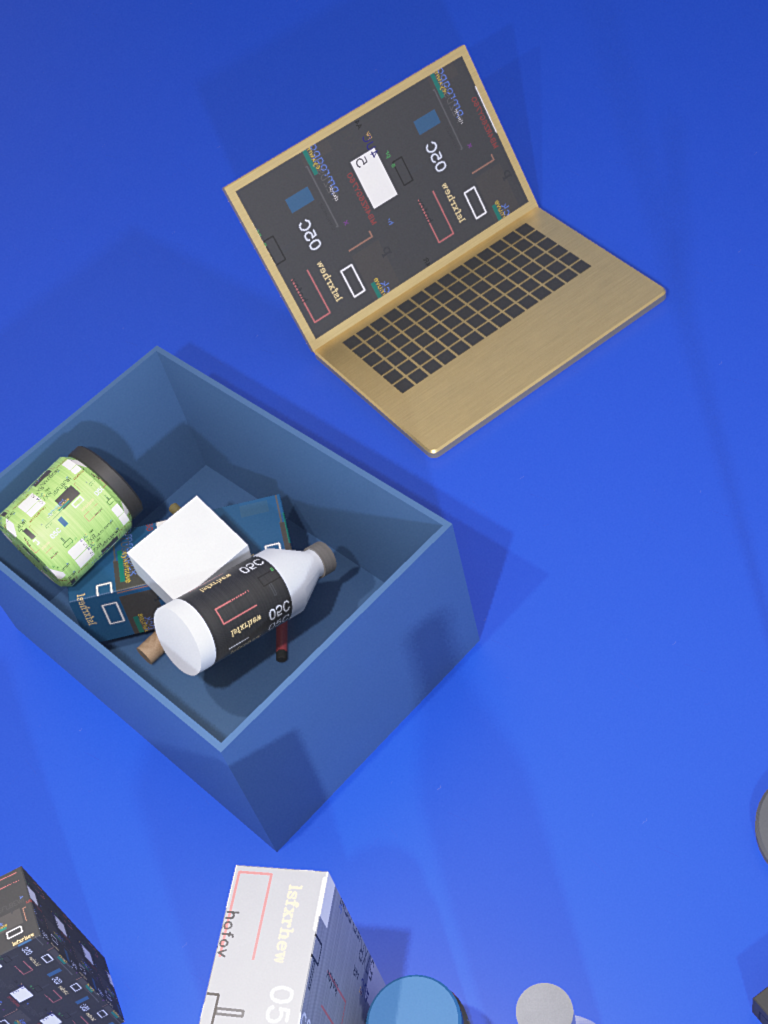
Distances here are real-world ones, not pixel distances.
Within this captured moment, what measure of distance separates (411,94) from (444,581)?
62.5cm

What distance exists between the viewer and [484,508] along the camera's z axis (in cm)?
131.8

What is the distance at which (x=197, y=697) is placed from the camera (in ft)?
4.060

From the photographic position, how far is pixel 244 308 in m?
1.572

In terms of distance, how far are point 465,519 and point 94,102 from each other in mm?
965

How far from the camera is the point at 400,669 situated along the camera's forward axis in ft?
3.742

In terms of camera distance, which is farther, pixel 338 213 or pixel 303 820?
pixel 338 213

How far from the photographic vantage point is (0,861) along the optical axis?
1172 mm

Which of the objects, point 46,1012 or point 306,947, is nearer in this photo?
point 306,947

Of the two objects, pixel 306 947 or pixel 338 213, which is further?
pixel 338 213

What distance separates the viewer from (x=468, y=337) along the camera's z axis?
4.769 ft

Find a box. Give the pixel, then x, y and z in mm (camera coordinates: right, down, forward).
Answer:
[187, 551], at (-168, 34, 1161)

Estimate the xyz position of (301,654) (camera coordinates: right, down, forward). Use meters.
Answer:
(-0.076, 0.131, 1.246)

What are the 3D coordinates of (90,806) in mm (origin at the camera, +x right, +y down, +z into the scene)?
(-257, 258, 1190)

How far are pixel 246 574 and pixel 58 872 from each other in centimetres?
30.2

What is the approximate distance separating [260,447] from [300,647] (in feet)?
0.624

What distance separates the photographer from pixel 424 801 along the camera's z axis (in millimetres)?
1133

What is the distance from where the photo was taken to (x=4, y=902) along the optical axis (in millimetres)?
948

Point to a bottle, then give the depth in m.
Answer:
(239,605), 1.114 m
